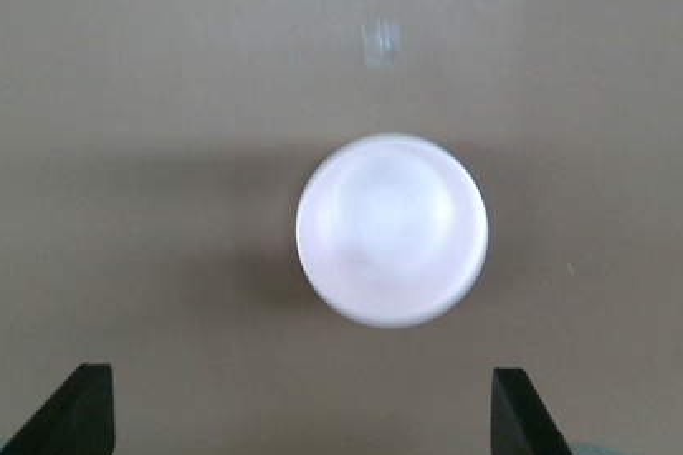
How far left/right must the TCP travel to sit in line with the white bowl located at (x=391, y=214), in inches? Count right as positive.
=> 1.6
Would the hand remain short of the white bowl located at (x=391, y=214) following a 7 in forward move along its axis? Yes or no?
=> Yes
